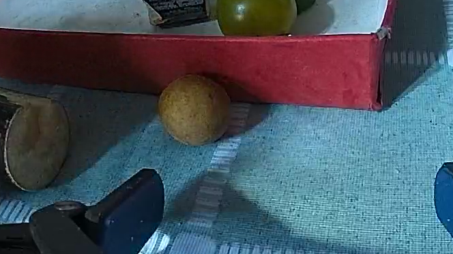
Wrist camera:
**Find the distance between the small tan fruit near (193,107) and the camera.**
17.4 cm

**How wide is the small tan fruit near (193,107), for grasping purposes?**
2.5 cm

